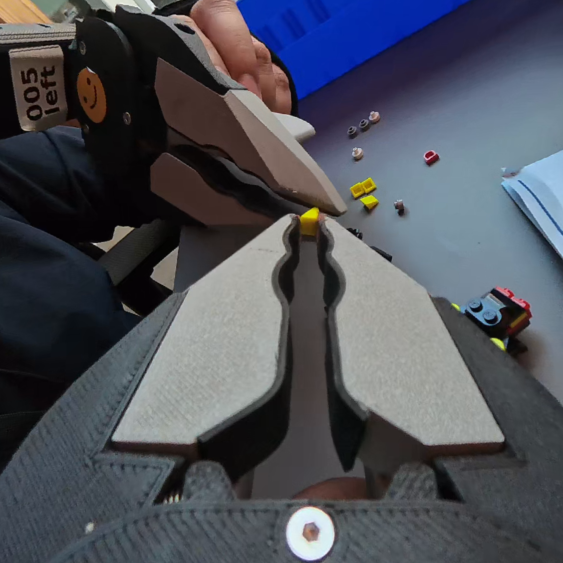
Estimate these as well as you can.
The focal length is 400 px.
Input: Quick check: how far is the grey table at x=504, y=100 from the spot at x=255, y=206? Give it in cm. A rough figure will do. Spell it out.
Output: Eighteen centimetres.
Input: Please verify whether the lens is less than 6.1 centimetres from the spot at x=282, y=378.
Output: No.
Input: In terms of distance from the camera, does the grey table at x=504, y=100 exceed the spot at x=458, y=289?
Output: Yes.
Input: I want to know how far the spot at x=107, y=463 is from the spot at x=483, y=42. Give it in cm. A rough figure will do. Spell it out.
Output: Thirty-three centimetres.
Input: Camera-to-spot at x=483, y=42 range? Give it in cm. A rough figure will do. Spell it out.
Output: Twenty-six centimetres.
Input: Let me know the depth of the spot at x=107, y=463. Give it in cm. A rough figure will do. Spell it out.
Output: Seven centimetres.
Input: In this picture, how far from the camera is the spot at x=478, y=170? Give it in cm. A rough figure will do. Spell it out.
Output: Twenty-two centimetres.
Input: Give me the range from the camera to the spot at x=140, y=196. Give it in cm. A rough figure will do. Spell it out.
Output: Twenty-one centimetres.
